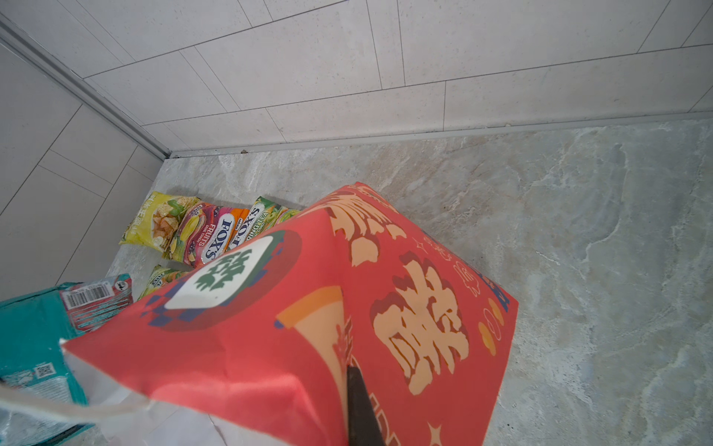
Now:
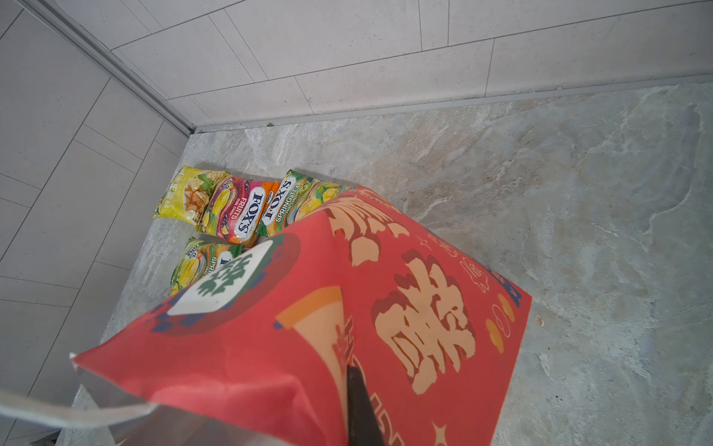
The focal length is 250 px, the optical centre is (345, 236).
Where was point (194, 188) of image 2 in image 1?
[163, 214]
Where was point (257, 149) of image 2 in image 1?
[230, 175]
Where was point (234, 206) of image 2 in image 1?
[202, 232]
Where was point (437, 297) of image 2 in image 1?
moved
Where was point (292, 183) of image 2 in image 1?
[260, 210]
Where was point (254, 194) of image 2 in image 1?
[223, 221]
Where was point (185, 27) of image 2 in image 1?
[157, 60]
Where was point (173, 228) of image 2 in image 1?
[141, 254]
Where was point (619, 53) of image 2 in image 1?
[554, 98]
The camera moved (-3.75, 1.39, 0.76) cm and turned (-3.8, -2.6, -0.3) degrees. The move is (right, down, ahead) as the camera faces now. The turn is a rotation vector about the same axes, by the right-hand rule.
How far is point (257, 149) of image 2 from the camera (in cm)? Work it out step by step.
Same point in image 1: (230, 175)
Lens distortion: small
With the camera's turn undone = (230, 175) rotated by (3.8, 2.6, 0.3) degrees = (242, 158)
Parallax in x = 242 − 257 = -15 px
Pixels from centre = 242 − 345 = -103 px
Depth = (focal length × move right − pixels from centre × move ahead) / parallax = (250 × (-3.75) − (-103) × 0.76) / (-15) = (-937.5 − (-78.28)) / (-15) = -859.22 / (-15) = 57.3 cm
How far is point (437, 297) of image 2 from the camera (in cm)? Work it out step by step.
Same point in image 1: it moved, so can't triangulate
Depth ≈ 14.7 cm
